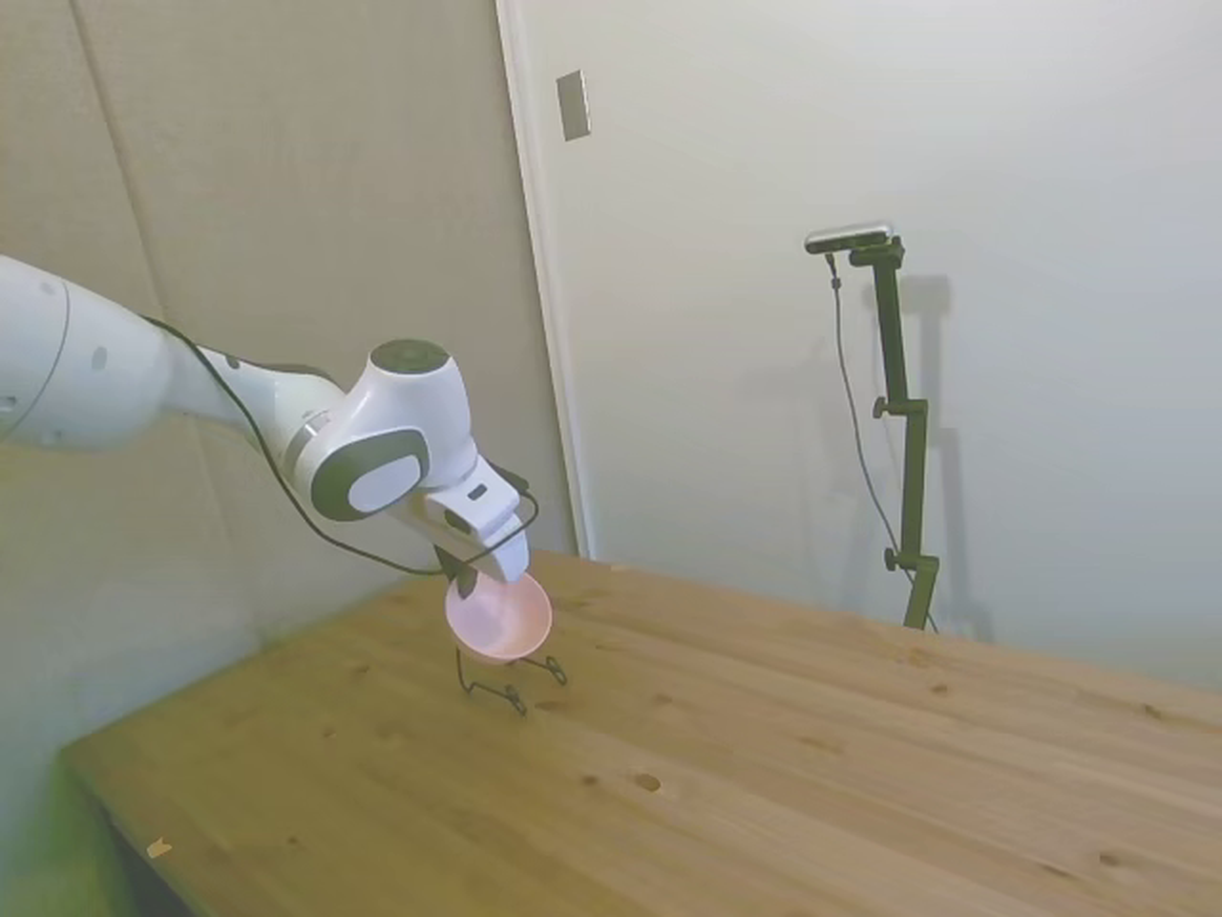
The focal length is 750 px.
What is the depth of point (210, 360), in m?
0.627
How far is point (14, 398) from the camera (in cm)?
43.2
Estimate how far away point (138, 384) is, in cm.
48.0
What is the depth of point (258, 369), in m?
0.676
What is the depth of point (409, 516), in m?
0.839
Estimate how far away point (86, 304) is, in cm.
46.0
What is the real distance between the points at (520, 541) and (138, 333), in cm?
39.7
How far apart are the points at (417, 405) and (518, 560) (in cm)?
20.8
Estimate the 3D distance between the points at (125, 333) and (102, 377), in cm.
3.4
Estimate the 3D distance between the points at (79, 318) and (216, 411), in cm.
20.9
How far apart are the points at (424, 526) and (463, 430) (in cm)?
16.5
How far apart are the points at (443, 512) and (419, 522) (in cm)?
10.3
